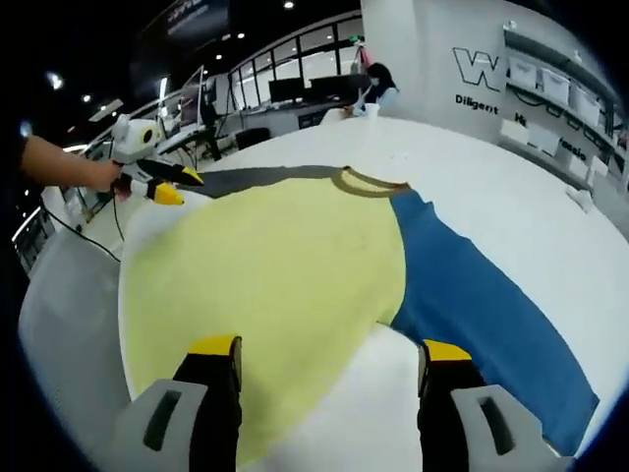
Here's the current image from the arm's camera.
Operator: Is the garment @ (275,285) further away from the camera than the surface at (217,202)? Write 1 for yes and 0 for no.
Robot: 0
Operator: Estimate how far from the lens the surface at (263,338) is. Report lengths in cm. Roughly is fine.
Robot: Close to 15 cm.
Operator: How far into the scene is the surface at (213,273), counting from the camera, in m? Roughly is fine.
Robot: Estimated at 0.21 m.
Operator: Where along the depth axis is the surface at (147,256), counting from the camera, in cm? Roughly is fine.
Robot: Its depth is about 25 cm.
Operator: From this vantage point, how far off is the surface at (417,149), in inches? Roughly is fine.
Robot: I'd say 18 in.
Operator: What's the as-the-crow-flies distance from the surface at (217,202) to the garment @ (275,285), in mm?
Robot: About 229 mm.
